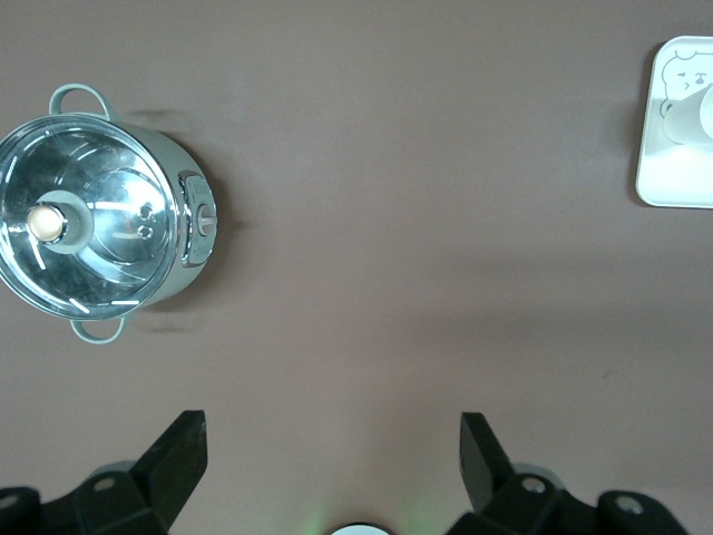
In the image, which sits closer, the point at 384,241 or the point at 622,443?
the point at 384,241

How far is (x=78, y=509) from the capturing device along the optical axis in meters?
0.100

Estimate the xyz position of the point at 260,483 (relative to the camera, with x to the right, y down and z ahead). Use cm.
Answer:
(-16.3, 34.4, 70.2)

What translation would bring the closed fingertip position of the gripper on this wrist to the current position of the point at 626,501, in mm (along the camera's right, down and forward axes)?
(72, -9, -65)

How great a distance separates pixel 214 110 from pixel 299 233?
0.684ft

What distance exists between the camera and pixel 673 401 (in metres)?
0.658

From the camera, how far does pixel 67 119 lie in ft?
1.584

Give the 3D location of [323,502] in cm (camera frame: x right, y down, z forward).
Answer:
(-6.0, 37.7, 70.4)

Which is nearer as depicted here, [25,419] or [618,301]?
[618,301]

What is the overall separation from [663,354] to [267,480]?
0.648 metres

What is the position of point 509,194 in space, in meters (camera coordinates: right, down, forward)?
(0.213, -0.111, 0.614)

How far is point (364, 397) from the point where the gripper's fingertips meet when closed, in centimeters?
52.4

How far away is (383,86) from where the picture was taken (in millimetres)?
595

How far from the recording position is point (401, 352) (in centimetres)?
65.8

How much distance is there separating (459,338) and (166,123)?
1.736 feet

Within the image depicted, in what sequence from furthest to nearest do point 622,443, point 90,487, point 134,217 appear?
point 622,443, point 134,217, point 90,487

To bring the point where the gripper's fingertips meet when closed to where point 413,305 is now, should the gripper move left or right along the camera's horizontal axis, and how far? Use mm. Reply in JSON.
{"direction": "right", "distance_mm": 90}

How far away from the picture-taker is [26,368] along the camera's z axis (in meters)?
0.679

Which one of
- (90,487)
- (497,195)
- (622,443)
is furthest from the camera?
(622,443)

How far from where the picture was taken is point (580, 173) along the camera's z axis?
0.607 metres

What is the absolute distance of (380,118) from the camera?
1.976ft

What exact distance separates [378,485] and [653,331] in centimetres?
48.7

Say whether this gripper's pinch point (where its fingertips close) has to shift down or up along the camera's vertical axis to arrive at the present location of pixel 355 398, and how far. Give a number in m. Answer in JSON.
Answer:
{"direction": "down", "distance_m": 0.134}

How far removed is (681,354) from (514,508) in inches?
27.96

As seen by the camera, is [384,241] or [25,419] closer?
[384,241]

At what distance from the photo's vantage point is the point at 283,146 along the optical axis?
61.2 centimetres

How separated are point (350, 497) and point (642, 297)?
549mm
